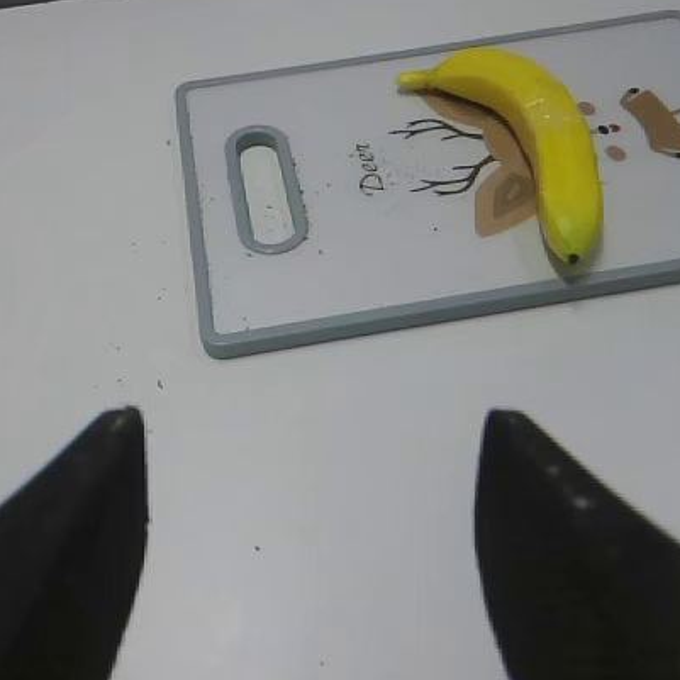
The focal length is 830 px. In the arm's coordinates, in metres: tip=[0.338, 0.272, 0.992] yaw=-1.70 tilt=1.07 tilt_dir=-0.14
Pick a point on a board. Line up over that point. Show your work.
Board: pixel (239, 292)
Where the gripper would land: below the picture
Gap right in the picture ≈ -0.031 m
Gap up in the picture ≈ 0.218 m
Picture right, in the arm's axes = (cos(yaw), sin(yaw)) = (cos(-1.70), sin(-1.70)) = (-0.129, -0.992)
Picture up, in the arm's axes = (-sin(yaw), cos(yaw)) = (0.992, -0.129)
Move = gap right × picture right + gap up × picture up = -0.031 × (-0.129, -0.992) + 0.218 × (0.992, -0.129) = (0.220, 0.003) m
Target = tip + move = (0.338, 0.272) + (0.220, 0.003) = (0.558, 0.275) m
Distance to move = √(0.220² + 0.003²) = 0.220 m
Lined up to begin with (within 0.02 m)? 0.220 ≥ 0.02, so no
